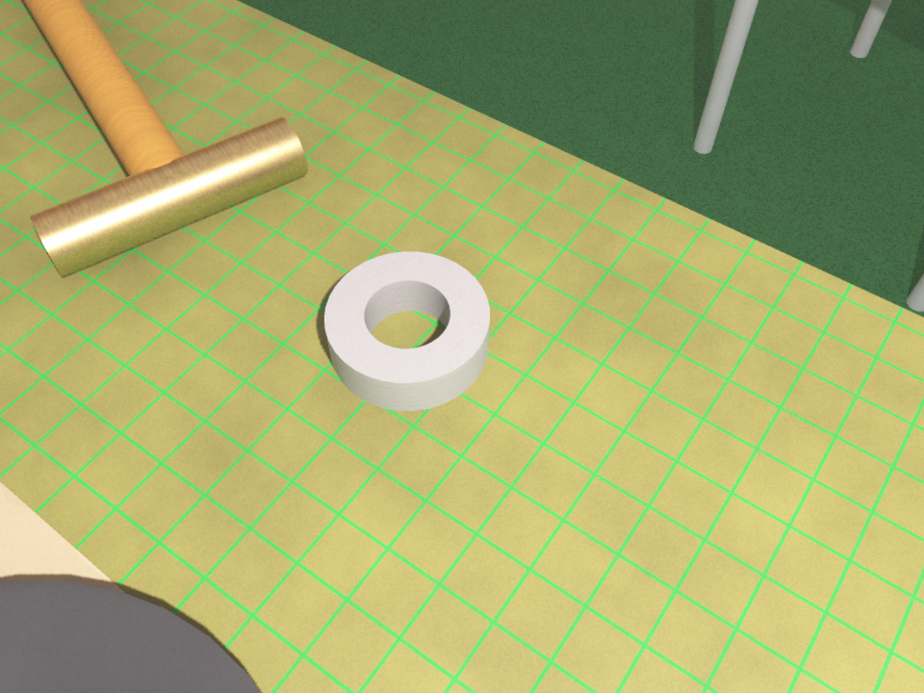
> Camera distance of the hammer at <146, 154>?
It's 35.8 cm away.
> how much further back is the surface at <122, 28> compared to the surface at <381, 188>
Roughly 6.8 cm.
> Compute the depth of the surface at <83, 10> in camera coordinates.
It's roughly 42.3 cm from the lens.
> the surface at <93, 99> vs the surface at <667, 539>, which is further away
The more distant is the surface at <93, 99>.
